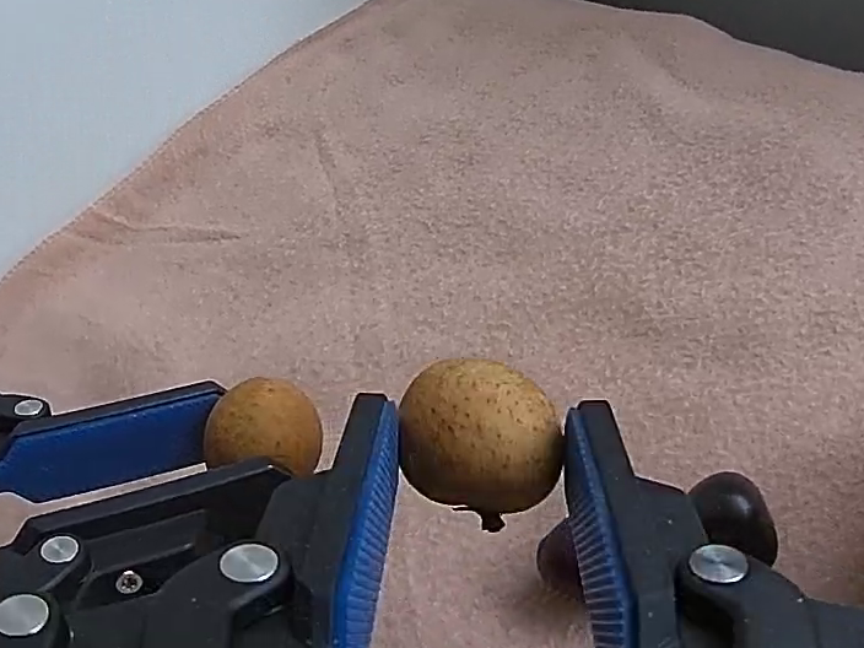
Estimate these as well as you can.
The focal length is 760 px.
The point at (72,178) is 1.0 inches above the tabletop.
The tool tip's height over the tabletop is 2.8 inches.
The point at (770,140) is 0.0 inches above the tabletop.
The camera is 7.2 inches above the tabletop.
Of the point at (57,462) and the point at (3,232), the point at (57,462) is higher.
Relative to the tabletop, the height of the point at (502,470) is 3.0 inches.
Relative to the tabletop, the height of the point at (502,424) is 3.2 inches.
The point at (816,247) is 0.0 inches above the tabletop.
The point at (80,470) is 2.8 inches above the tabletop.
